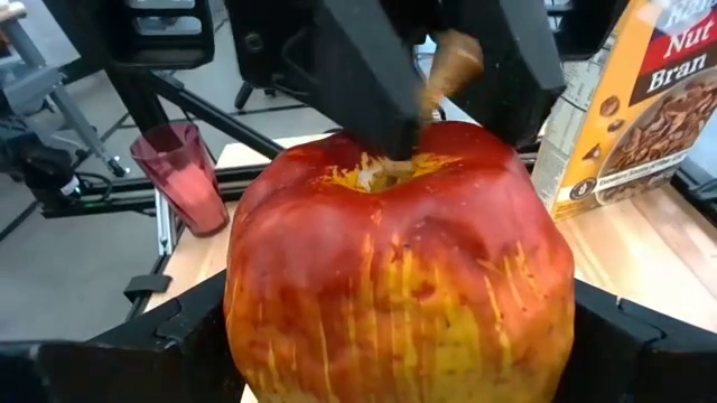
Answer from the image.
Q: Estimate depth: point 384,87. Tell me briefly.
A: Around 72 mm.
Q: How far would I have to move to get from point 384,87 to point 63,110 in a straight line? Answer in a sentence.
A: I'd say 2617 mm.
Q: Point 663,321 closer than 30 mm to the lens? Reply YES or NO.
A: NO
